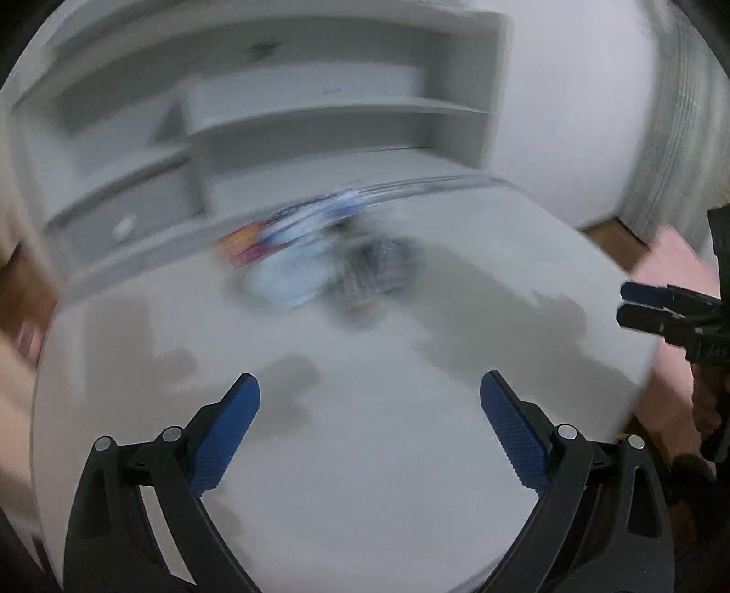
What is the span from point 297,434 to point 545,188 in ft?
4.132

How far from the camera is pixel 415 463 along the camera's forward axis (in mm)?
144

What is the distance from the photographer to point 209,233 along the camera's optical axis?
29.9 cm

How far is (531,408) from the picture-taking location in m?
0.077

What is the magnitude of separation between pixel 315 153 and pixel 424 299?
14.72 inches

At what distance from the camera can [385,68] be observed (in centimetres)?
39.2

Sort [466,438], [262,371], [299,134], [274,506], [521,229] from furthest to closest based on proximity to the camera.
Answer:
[299,134] → [521,229] → [262,371] → [466,438] → [274,506]

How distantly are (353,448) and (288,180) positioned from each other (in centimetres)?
38.6

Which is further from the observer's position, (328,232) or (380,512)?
(328,232)

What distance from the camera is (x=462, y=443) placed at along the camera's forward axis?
0.497 feet

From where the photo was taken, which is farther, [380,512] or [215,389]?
[215,389]

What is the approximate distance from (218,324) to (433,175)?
39.9 centimetres

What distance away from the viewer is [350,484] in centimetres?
13.4

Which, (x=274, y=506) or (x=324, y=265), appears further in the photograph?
(x=324, y=265)

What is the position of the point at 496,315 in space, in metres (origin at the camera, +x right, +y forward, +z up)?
(0.114, 0.227, -0.017)

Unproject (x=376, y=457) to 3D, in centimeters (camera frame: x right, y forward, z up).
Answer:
(0.6, 14.7, -9.4)

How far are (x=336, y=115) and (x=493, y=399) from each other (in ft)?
1.646

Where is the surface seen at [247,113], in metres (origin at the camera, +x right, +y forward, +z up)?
(-0.146, 0.277, 0.228)

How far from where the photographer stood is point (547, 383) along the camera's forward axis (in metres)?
0.179

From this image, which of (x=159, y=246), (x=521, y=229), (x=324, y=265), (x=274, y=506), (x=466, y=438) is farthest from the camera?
(x=521, y=229)

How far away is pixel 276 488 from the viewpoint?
0.129 metres

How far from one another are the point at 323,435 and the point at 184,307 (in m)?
0.170

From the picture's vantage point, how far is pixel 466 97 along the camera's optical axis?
1.381 ft
